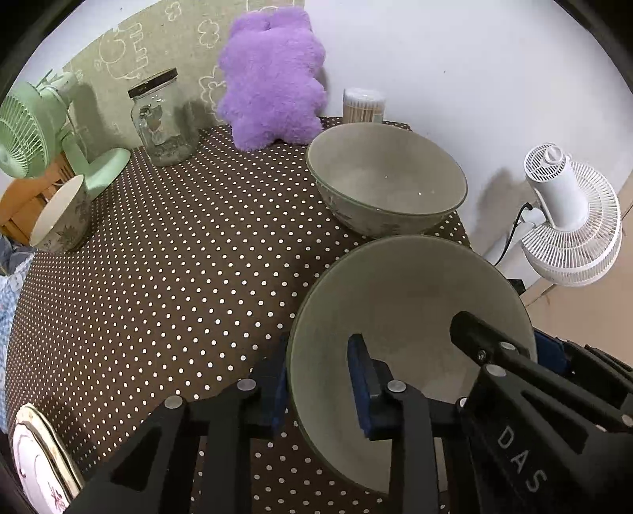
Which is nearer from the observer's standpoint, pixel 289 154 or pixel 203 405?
pixel 203 405

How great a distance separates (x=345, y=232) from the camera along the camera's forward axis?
0.213m

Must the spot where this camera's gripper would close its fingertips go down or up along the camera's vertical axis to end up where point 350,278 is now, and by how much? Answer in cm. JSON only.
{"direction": "up", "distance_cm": 3.3}

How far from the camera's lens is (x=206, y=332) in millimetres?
167

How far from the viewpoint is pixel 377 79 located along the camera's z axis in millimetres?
286

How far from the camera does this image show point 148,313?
6.75 inches

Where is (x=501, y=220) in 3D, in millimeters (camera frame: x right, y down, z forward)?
(544, -166, 561)

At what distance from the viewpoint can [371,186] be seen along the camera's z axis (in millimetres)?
200

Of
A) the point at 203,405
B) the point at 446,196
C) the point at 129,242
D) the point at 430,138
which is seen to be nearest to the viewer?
the point at 203,405

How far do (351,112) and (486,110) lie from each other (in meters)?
0.294

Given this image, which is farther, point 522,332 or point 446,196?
point 446,196

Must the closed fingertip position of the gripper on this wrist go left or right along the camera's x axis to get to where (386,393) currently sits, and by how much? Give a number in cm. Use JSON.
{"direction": "right", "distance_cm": 2.2}

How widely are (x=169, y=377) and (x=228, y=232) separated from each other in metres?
0.138

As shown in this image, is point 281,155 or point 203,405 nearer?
point 203,405

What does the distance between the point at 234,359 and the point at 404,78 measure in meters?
0.442

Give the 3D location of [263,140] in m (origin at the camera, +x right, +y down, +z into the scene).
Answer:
(-0.071, -0.172, 0.270)

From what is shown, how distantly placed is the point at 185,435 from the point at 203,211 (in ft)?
0.741

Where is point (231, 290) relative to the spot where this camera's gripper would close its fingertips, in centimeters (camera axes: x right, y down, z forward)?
(-6.9, -2.3, 5.4)

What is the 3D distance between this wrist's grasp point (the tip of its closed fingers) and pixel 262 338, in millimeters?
54

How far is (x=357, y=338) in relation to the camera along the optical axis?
10.6cm

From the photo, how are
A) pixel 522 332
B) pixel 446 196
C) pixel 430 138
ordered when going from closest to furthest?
pixel 522 332, pixel 446 196, pixel 430 138

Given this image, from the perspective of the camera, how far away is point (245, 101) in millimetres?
226

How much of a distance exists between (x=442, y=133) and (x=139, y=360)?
55.3 centimetres

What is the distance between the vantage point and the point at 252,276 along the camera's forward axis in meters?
0.191

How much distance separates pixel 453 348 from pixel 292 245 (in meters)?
0.148

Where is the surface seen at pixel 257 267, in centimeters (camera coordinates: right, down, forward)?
(-5.1, -0.7, 19.5)

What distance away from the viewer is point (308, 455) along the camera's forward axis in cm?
12.5
